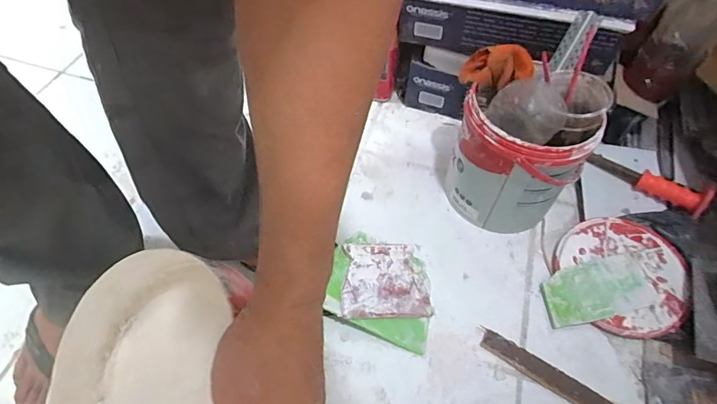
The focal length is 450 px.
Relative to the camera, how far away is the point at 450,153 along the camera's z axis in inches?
30.45

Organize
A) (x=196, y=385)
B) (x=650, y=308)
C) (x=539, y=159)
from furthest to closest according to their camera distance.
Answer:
(x=650, y=308)
(x=539, y=159)
(x=196, y=385)

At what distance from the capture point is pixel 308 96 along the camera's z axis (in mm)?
226

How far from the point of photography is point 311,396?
11.29 inches

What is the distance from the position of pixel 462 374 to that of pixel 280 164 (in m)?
0.439

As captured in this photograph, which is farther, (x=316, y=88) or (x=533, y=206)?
(x=533, y=206)

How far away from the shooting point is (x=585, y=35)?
0.606 meters

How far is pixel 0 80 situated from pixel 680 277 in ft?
2.786

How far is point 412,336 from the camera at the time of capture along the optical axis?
0.585m

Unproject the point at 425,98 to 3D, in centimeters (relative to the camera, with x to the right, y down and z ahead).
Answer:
(12.2, -19.0, 82.5)

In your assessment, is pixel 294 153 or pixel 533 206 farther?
pixel 533 206

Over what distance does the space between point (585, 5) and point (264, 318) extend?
0.617m

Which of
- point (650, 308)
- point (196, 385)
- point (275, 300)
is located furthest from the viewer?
point (650, 308)

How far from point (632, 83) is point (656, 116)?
69mm

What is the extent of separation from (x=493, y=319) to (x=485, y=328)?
0.068 feet

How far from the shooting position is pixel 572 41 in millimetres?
620

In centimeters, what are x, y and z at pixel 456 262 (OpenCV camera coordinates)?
(14.5, 9.0, 66.8)

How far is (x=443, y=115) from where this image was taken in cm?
82.6

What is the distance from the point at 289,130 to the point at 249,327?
0.123 metres

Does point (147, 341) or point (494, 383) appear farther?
point (494, 383)

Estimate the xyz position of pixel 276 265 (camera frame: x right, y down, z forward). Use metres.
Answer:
(-0.049, 0.038, 0.269)

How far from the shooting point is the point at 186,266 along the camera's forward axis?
0.390m

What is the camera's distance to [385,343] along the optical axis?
577mm
